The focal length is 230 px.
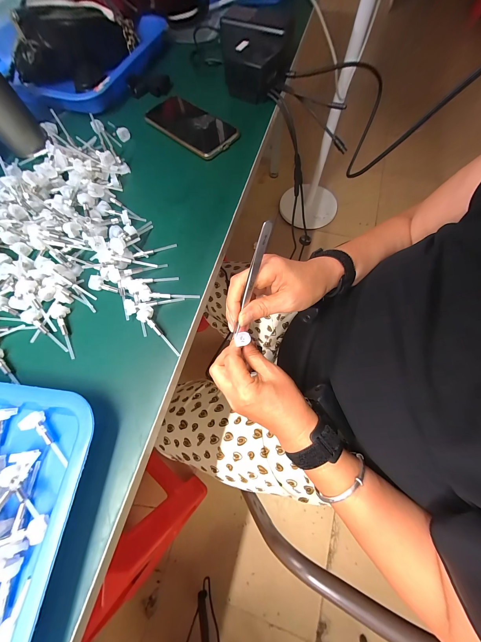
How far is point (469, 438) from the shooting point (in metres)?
0.16

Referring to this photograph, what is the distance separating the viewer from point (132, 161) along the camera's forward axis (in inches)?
14.64

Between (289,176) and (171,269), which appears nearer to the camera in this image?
(171,269)

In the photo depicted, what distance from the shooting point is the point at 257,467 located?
398mm

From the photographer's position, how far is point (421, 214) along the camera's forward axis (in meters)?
0.31

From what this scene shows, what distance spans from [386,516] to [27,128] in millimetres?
711

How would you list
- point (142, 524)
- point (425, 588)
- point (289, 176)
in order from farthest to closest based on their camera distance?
point (289, 176) → point (142, 524) → point (425, 588)

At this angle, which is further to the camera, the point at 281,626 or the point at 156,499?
the point at 281,626

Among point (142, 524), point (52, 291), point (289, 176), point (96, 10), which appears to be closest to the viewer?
point (52, 291)

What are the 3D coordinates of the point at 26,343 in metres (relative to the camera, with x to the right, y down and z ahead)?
(-0.253, 0.026, 0.270)

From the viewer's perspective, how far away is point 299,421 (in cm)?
23.8

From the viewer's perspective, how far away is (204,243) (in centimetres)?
30.7

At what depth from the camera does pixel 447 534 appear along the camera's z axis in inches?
7.05

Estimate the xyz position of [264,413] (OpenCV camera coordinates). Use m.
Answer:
(0.025, 0.097, 0.238)

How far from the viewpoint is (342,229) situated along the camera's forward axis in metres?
1.15

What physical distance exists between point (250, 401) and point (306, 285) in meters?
0.13

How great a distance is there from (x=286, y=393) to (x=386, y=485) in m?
0.14

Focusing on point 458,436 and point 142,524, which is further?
point 142,524

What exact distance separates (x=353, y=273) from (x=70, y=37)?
23.34 inches

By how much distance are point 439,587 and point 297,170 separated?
1.984ft

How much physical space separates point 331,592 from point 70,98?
2.625 feet

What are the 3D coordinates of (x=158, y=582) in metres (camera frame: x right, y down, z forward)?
(-0.273, 0.873, 0.762)

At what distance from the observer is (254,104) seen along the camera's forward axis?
15.32 inches
